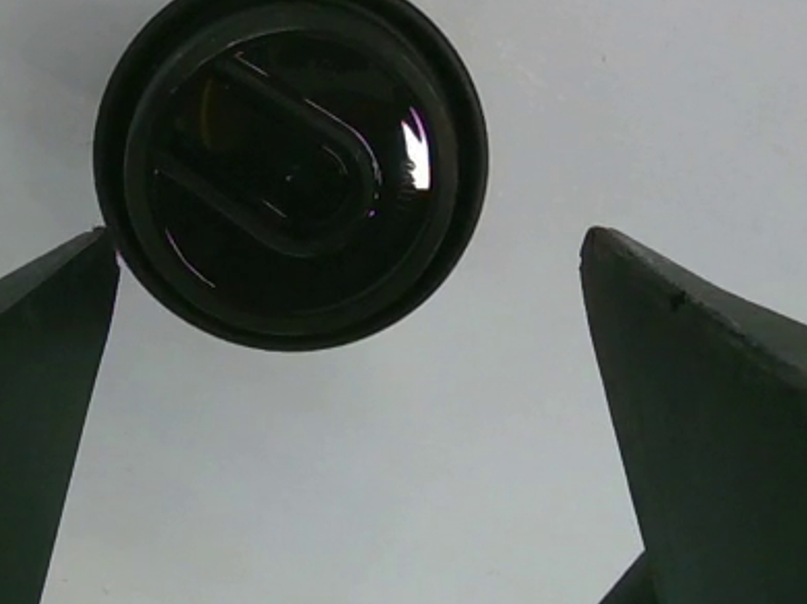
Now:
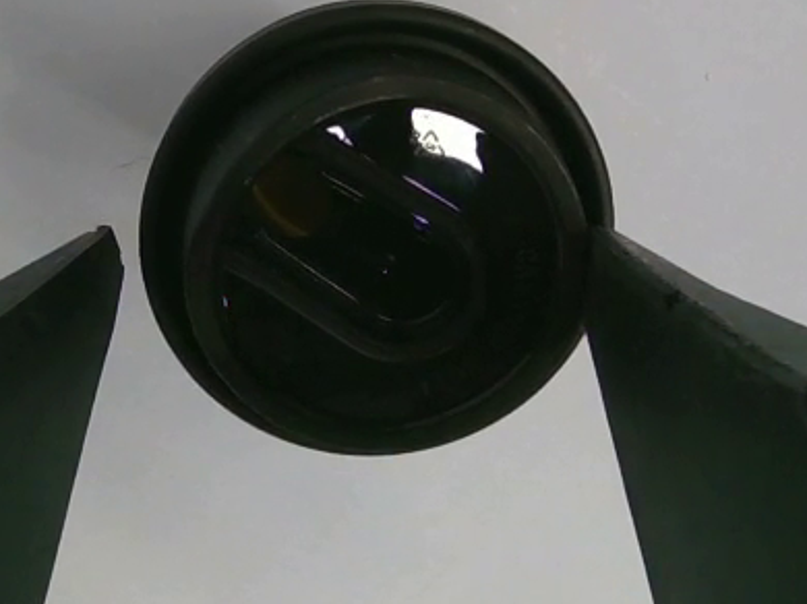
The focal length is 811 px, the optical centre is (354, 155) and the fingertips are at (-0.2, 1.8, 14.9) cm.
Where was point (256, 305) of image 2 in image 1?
[183, 202]
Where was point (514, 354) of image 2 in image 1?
[399, 250]
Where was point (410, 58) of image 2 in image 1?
[315, 5]
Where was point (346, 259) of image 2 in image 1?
[256, 169]
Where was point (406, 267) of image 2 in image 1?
[309, 177]
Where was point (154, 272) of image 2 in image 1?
[102, 180]
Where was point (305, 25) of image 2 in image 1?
out of view
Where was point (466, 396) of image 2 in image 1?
[360, 286]
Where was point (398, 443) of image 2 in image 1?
[305, 328]
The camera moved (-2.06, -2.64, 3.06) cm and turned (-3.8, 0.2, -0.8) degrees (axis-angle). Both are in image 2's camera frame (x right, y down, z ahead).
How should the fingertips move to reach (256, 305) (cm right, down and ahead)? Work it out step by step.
In image 1: (183, 202)
Lens distortion: small
Without the rotation = (183, 202) rotated by (3.8, -0.2, 0.8) degrees = (180, 146)
Parallax in y = 146 − 305 = -159 px
Pixels from centre = 146 − 155 = -9 px
Depth = (focal length × move down − pixels from centre × move ahead) / parallax = (811 × (-2.64) − (-9) × 3.06) / (-159) = (-2141.04 − (-27.54)) / (-159) = -2113.5 / (-159) = 13.3 cm
Right of the camera = (x − centre x) × depth / focal length = (256 − 354) × 13.3 / 811 = -1.6 cm
Down from the camera = (y − centre y) × depth / focal length = (305 − 155) × 13.3 / 811 = 2.5 cm
Offset = (right, down, depth) − fingertips = (-1.6, 2.5, 13.3) − (-0.2, 1.8, 14.9) = (-1.4, 0.7, -1.6) cm
Between the fingers? yes
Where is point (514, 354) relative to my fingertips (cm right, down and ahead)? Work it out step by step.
In image 1: (399, 250)
Lens distortion: small
Without the rotation = (399, 250) rotated by (3.8, -0.2, 0.8) degrees = (395, 196)
Parallax in y = 196 − 354 = -158 px
Pixels from centre = 196 − 155 = 41 px
Depth = (focal length × move down − pixels from centre × move ahead) / parallax = (811 × (-2.64) − 41 × 3.06) / (-158) = (-2141.04 − 125.46) / (-158) = -2266.5 / (-158) = 14.3 cm
Right of the camera = (x − centre x) × depth / focal length = (514 − 354) × 14.3 / 811 = 2.8 cm
Down from the camera = (y − centre y) × depth / focal length = (354 − 155) × 14.3 / 811 = 3.5 cm
Offset = (right, down, depth) − fingertips = (2.8, 3.5, 14.3) − (-0.2, 1.8, 14.9) = (3.0, 1.7, -0.6) cm
Between the fingers? maybe
